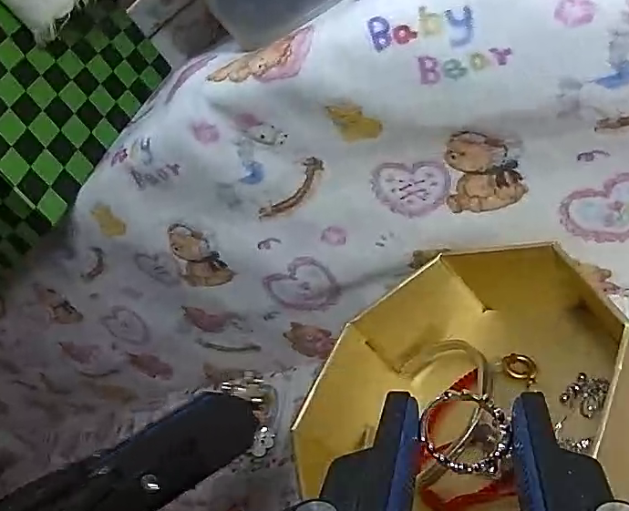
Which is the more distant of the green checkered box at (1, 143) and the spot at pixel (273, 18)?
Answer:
green checkered box at (1, 143)
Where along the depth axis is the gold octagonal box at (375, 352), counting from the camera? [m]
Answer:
0.236
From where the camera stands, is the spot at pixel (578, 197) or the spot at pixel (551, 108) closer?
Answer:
spot at pixel (551, 108)
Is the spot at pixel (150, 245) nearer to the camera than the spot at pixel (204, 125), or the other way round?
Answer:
spot at pixel (204, 125)
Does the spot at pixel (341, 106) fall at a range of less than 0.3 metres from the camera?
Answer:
Yes.
